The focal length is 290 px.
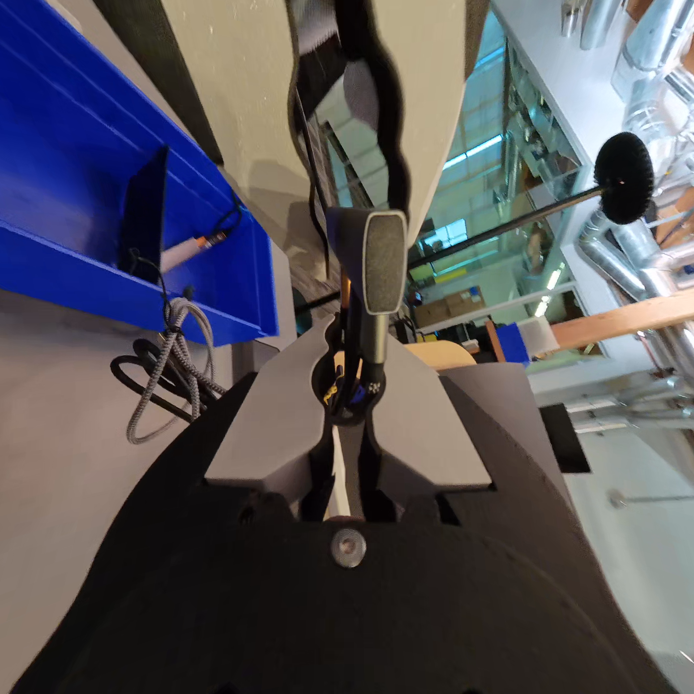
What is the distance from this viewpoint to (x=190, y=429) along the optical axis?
75 millimetres

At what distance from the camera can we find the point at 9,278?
8.55 inches

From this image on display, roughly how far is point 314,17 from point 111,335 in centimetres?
31.9

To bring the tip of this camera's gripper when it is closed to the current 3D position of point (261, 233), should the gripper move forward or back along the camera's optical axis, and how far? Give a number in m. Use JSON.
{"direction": "forward", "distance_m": 0.282}

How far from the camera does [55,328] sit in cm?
25.6

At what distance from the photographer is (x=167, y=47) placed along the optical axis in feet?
0.218

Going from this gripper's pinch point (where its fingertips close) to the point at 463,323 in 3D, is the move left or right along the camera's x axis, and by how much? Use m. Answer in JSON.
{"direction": "right", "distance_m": 1.616}

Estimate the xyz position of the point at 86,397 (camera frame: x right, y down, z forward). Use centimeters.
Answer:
(-23.4, 4.5, 26.2)

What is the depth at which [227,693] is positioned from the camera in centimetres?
3.9

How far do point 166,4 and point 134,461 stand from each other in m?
0.331

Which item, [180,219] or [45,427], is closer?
[45,427]

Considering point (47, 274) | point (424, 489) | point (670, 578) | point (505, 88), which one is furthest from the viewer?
point (505, 88)

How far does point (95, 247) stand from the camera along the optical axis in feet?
0.995

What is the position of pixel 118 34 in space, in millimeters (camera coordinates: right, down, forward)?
(-50, -68, 63)

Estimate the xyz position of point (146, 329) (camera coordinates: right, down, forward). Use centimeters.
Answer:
(-22.7, -1.9, 33.0)

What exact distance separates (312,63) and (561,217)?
150.72 inches

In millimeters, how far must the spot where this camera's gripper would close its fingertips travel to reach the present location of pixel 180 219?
391

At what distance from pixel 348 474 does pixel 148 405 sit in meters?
0.222

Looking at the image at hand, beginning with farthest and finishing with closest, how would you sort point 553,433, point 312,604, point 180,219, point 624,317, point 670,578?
point 670,578, point 624,317, point 553,433, point 180,219, point 312,604

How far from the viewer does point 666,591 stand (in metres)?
3.000

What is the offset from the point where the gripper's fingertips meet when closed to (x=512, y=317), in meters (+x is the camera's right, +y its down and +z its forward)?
(2.347, -0.408, 3.981)

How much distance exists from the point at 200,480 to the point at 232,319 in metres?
0.270

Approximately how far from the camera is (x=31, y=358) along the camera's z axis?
0.776 ft

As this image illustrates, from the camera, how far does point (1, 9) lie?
22.0 cm

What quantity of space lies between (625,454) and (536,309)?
1.964 m

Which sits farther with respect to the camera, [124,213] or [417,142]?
[124,213]

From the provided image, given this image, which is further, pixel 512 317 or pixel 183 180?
pixel 512 317
